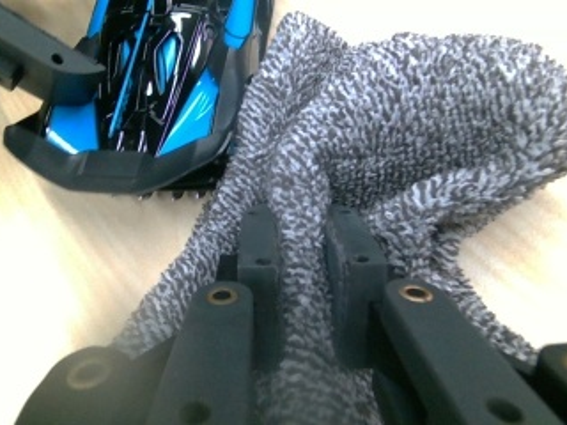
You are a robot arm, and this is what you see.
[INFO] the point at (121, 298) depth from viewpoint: 12.2 cm
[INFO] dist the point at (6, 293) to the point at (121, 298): 4.1 cm
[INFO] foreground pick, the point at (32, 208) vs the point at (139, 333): the point at (139, 333)
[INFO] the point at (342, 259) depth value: 7.0 cm
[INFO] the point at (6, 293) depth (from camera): 12.5 cm
